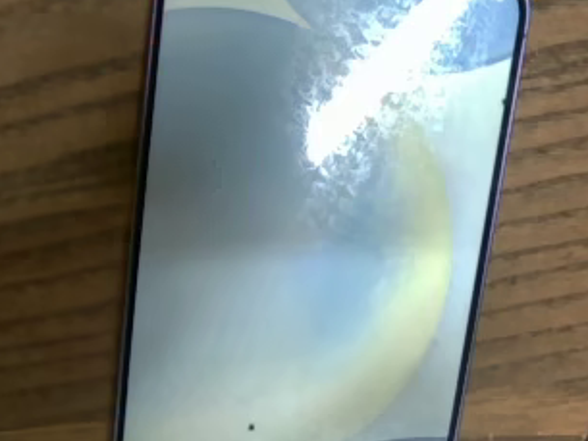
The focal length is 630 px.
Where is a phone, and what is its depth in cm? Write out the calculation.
Pixel: (336, 47)
Opposite edges: (134, 250), (483, 284)
Span in pixels = √((483 - 134)² + (284 - 250)²) = 351 px
Real span ≈ 7.8 cm
Depth = focal length · real span / span in pixels = 630 · 7.8 / 351 = 14.0 cm
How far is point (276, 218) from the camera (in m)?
0.136
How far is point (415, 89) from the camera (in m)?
0.133
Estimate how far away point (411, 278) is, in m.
0.139
